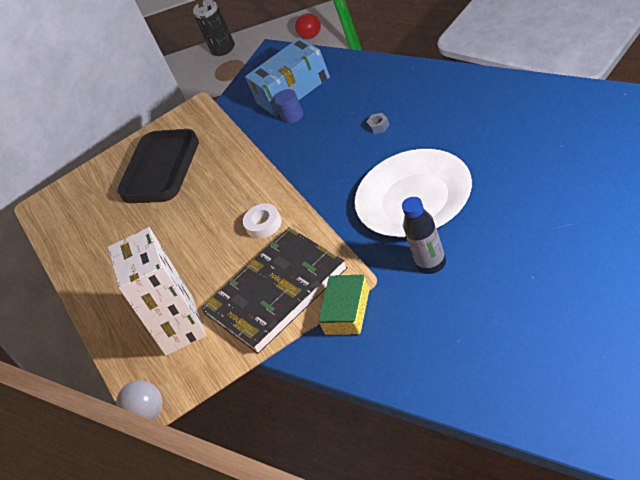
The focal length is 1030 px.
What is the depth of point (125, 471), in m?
1.027
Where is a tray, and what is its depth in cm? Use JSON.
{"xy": [158, 166], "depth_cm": 190.7}
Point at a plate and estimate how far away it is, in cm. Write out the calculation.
Position in the image: (408, 179)
Opposite edges: (355, 206), (470, 176)
Apparent span = √((470 - 355)² + (206 - 176)²) = 119 px
Physical span ≈ 18.9 cm
Depth = focal length × physical span / apparent span = 1030 × 18.9 / 119 = 163.6 cm
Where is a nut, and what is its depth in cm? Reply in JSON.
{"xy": [378, 123], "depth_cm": 178.7}
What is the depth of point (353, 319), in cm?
148.8
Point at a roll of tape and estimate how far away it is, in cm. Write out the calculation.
Position in the image: (265, 226)
Opposite edges: (246, 228), (278, 212)
Apparent span = √((278 - 246)² + (228 - 212)²) = 36 px
Physical span ≈ 5.9 cm
Depth = focal length × physical span / apparent span = 1030 × 5.9 / 36 = 168.8 cm
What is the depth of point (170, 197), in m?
1.836
